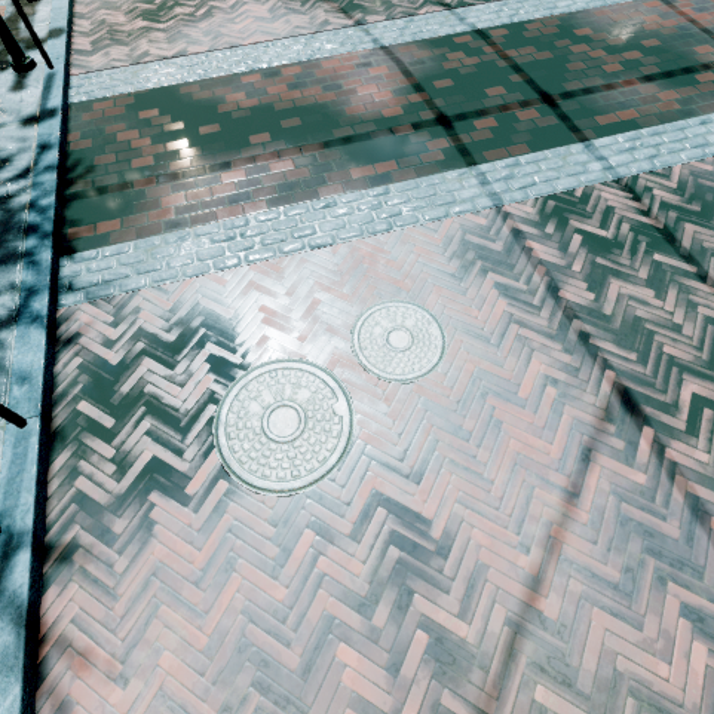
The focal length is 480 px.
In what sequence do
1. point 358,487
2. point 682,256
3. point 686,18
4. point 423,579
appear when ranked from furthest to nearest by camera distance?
point 686,18 > point 682,256 > point 358,487 > point 423,579

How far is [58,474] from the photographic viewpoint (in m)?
3.37

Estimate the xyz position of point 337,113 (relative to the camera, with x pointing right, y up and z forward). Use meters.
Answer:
(-0.23, 2.84, 5.26)

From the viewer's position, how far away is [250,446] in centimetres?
347

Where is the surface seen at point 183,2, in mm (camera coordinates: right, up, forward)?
(-2609, 5320, 6497)

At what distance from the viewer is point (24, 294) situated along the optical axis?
3881mm

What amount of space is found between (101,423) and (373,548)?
7.11 ft

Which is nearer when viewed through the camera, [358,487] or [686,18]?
[358,487]

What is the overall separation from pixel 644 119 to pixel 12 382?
6.69 m

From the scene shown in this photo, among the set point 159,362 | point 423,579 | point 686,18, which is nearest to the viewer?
point 423,579

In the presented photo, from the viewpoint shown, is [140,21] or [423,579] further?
[140,21]

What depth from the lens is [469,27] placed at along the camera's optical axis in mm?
6139

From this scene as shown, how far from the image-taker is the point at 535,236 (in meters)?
4.42

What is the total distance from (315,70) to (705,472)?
5.72 m

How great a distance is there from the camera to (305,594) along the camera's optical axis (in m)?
3.07

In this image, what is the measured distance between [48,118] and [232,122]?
2079 millimetres

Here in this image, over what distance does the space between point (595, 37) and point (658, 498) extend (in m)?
5.87

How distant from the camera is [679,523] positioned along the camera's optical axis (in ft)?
10.8

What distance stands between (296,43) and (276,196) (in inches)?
115

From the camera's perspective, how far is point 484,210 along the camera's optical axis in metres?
4.56

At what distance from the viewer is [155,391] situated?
12.0 feet

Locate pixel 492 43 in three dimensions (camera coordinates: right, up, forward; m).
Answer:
(1.77, 4.13, 5.95)

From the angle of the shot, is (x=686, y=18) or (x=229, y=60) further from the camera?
(x=686, y=18)
